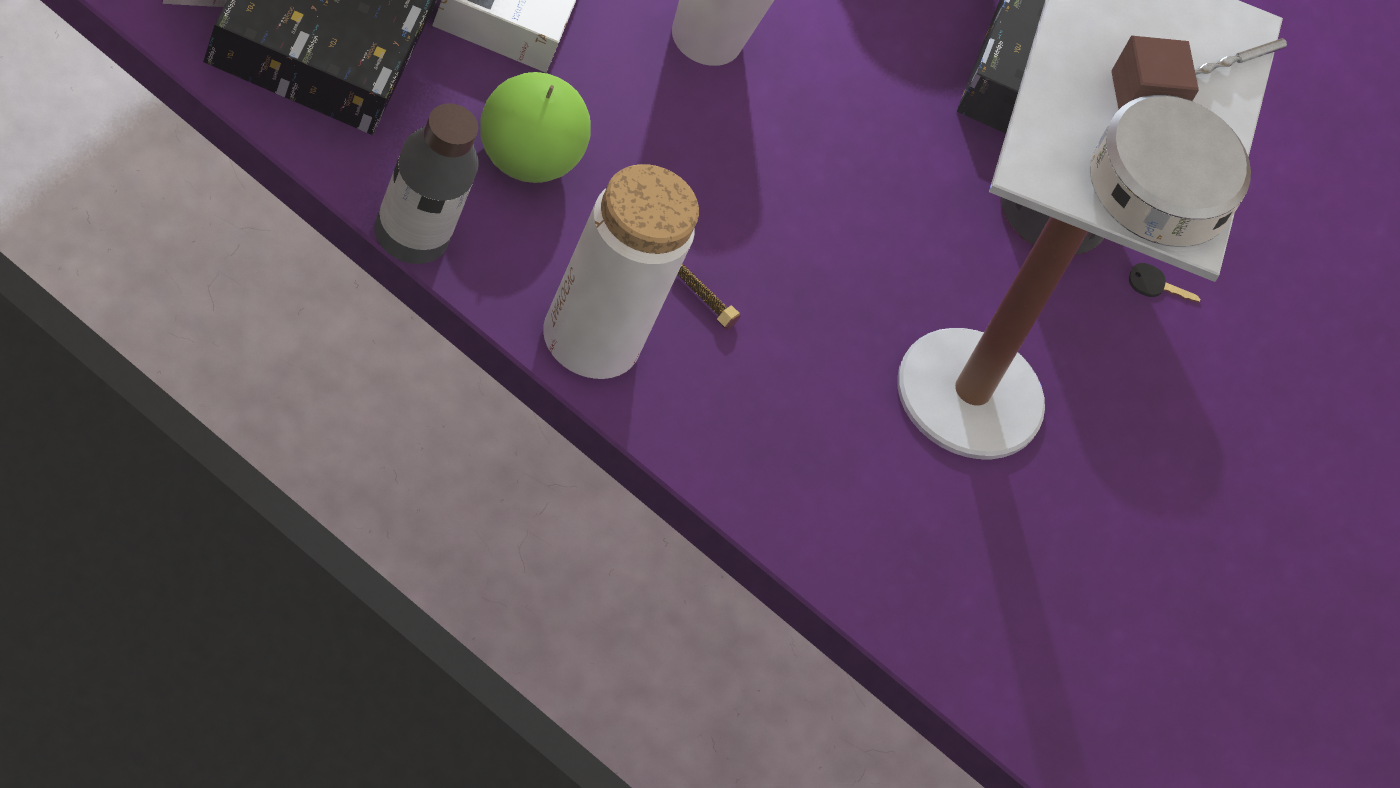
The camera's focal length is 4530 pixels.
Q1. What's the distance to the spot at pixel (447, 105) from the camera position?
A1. 8.8 feet

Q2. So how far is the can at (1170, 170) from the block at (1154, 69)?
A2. 0.2 feet

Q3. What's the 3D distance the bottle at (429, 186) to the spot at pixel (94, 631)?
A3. 1.1 feet

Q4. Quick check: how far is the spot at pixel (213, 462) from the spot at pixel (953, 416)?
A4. 1.8 feet

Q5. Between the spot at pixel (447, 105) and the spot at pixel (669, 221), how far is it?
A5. 0.5 feet

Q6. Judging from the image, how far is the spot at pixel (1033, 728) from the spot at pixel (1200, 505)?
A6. 0.7 feet

